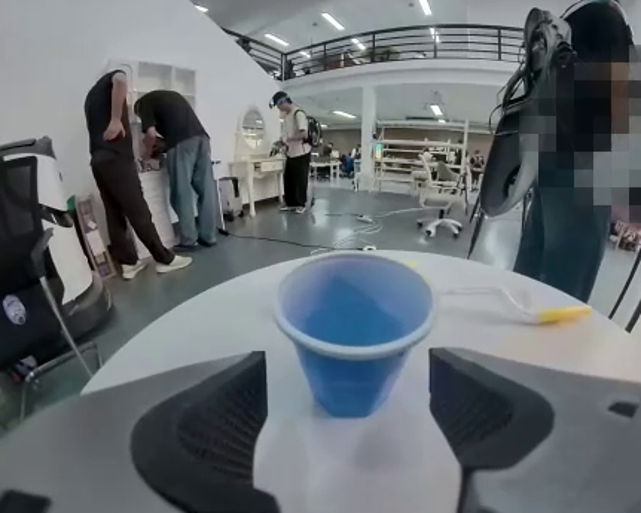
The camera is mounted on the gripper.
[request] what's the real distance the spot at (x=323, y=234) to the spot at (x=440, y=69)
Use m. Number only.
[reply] 3.99
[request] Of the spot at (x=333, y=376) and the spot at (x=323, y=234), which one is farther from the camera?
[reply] spot at (x=323, y=234)
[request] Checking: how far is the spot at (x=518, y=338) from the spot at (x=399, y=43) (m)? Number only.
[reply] 5.88
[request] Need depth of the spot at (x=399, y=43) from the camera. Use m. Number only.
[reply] 3.47
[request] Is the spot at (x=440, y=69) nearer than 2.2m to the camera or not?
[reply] no
